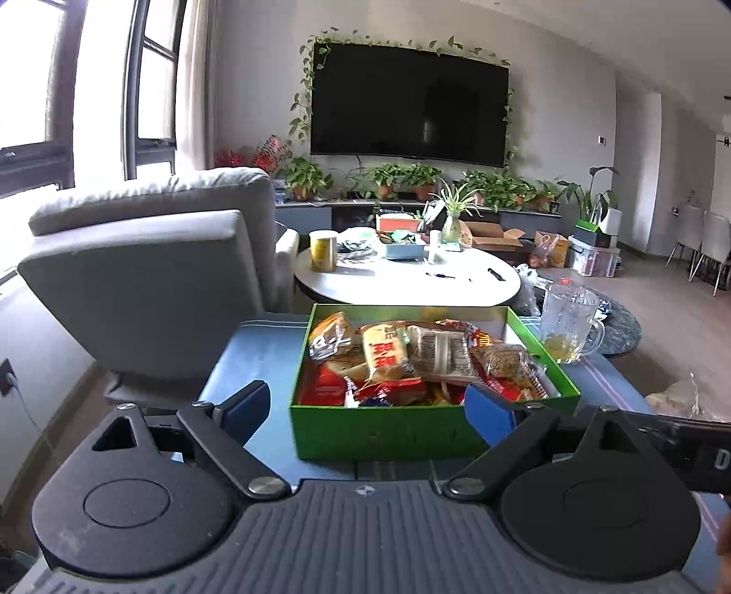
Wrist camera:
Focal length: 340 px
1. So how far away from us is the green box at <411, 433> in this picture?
286 mm
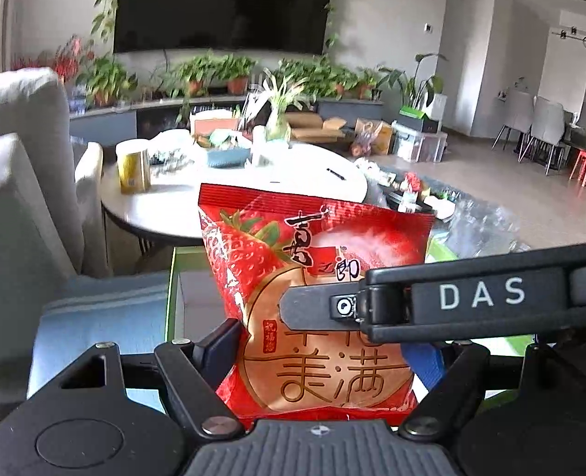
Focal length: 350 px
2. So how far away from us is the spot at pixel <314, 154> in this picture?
1159 mm
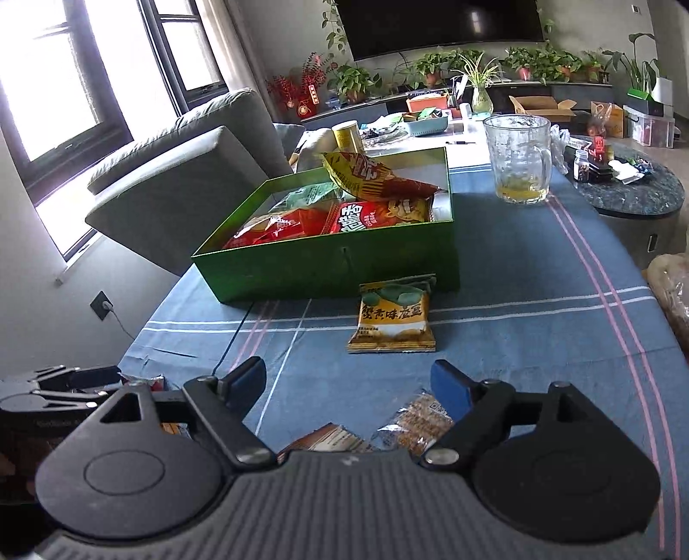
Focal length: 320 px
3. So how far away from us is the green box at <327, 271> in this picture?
292 mm
